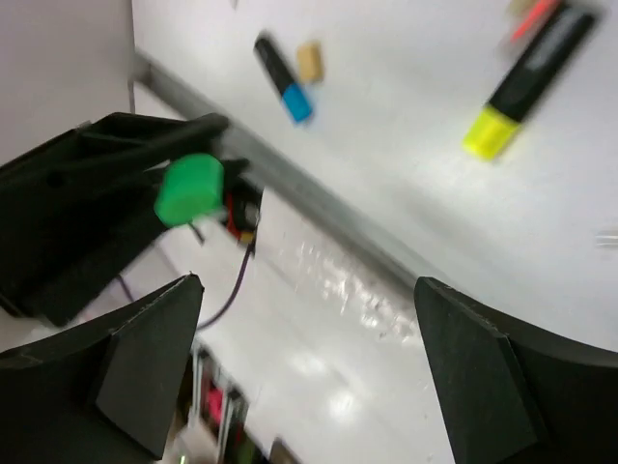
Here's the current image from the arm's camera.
<question>will need to grip the beige eraser at pixel (x=309, y=61), how wide is it
(A) 5.0 cm (B) 2.5 cm</question>
<answer>(B) 2.5 cm</answer>
<question>Camera distance of the blue-ended highlighter at pixel (x=284, y=76)?
(A) 39.9 cm (B) 77.0 cm</question>
<answer>(A) 39.9 cm</answer>
<question>How long is the beige eraser at pixel (x=309, y=61) physically?
(A) 0.8 cm (B) 3.8 cm (C) 1.8 cm</question>
<answer>(B) 3.8 cm</answer>
